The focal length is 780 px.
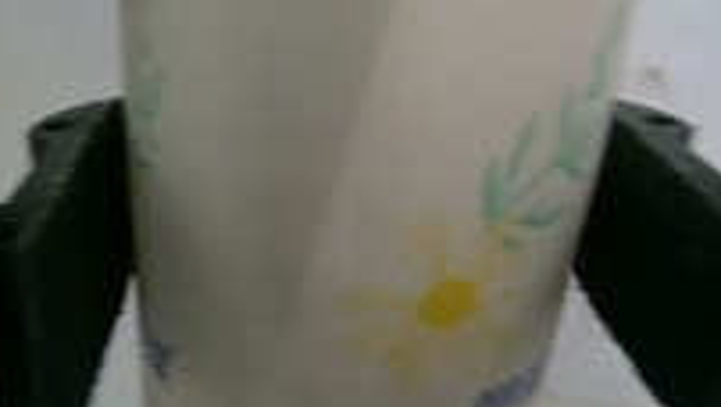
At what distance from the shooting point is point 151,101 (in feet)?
0.229

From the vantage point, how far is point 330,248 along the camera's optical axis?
67mm

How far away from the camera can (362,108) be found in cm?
6.2

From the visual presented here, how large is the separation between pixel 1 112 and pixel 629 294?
16.5 cm

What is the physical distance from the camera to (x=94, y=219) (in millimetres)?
79

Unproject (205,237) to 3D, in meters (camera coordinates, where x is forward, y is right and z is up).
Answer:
(0.070, -0.014, -0.003)

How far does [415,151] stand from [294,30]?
0.014m

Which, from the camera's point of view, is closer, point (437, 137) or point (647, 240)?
point (437, 137)

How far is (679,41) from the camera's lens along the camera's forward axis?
24.8cm

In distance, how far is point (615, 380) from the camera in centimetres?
19.6

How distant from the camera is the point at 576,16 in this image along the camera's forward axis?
0.213 ft

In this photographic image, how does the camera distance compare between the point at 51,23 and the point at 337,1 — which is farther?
the point at 51,23

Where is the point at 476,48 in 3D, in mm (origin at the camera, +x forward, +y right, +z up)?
(61, 9, 12)

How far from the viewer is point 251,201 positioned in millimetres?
66

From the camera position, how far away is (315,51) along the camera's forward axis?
0.060 metres

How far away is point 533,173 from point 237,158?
0.084ft

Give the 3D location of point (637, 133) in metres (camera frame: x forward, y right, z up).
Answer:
(0.087, 0.030, 0.008)

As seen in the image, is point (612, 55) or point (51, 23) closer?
point (612, 55)

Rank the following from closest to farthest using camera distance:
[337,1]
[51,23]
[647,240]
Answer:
[337,1] < [647,240] < [51,23]

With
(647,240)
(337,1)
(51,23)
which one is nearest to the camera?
(337,1)

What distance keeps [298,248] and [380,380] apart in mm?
15
